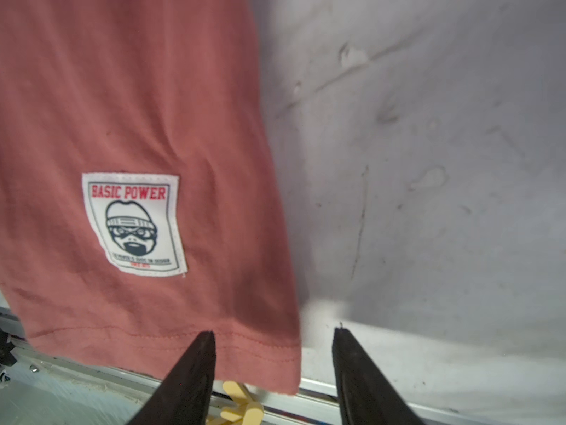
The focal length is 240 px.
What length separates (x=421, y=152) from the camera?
0.070m

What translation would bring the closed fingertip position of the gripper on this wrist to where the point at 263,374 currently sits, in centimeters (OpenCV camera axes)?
(-0.4, 2.0, 1.3)

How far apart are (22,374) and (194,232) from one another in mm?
352

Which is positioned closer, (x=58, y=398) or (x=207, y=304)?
(x=207, y=304)

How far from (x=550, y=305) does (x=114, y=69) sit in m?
0.152

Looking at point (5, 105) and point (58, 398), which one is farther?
point (58, 398)

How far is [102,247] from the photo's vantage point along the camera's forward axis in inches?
3.86

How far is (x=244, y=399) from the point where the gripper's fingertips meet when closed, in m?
0.089

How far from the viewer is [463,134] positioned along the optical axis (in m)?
0.066

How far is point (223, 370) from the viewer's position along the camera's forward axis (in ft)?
0.383

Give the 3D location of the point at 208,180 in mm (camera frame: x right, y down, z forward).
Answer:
(-26, -10, 80)

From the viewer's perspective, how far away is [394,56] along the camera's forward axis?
0.200ft

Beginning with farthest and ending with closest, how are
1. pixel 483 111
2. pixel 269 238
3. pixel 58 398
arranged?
1. pixel 58 398
2. pixel 269 238
3. pixel 483 111

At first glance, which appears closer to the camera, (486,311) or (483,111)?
(483,111)

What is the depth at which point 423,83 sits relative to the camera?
0.062 m

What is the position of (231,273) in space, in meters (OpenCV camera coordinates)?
(-0.020, 0.022, 0.093)

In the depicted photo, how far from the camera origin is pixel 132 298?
0.351 feet

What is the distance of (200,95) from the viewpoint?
2.57 inches

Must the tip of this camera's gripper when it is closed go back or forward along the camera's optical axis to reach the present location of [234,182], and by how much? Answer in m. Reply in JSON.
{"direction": "back", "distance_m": 0.019}

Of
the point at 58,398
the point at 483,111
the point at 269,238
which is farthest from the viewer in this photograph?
the point at 58,398

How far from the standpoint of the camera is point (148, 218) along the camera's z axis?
0.086 metres

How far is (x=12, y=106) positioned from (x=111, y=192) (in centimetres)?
4.2

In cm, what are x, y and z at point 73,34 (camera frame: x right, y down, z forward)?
(-5.9, -4.7, 6.3)

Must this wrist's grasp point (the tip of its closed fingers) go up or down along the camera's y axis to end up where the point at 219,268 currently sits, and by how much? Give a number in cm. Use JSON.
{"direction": "up", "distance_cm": 2.7}

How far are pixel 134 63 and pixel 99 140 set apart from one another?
2.8 centimetres

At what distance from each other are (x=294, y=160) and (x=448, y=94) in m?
0.044

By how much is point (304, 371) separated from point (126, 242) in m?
0.108
